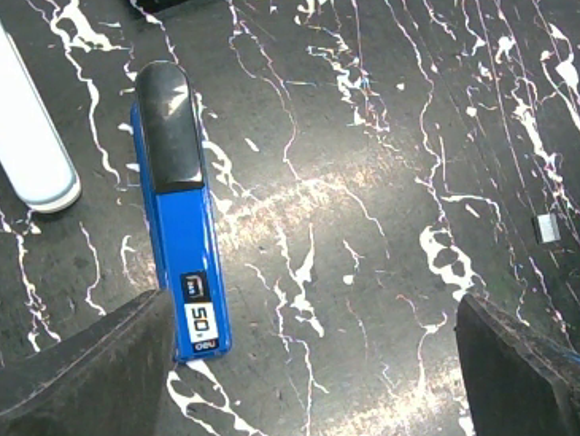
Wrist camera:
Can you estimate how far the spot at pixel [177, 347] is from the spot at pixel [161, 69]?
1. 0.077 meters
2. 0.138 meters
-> 2. 0.138 meters
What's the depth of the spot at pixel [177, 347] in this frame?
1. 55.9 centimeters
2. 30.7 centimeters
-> 2. 30.7 centimeters
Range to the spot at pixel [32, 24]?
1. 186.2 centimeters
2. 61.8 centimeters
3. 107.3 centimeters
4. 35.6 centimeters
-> 4. 35.6 centimeters
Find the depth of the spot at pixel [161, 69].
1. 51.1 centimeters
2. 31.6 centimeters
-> 2. 31.6 centimeters
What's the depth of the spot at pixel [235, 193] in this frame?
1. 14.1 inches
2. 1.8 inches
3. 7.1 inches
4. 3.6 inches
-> 1. 14.1 inches
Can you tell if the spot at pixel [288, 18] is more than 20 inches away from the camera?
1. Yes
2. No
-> 2. No
